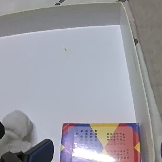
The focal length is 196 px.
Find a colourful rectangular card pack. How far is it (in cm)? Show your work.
Pixel: (101, 148)
Edges: (60, 150), (140, 150)
Apparent size = 140 - 60 = 80 px
Real size: about 8.9 cm
Distance = focal length * real size / apparent size = 196 * 8.9 / 80 = 21.8 cm
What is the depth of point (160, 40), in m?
0.350
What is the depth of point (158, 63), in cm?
32.1
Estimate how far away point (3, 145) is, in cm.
19.5
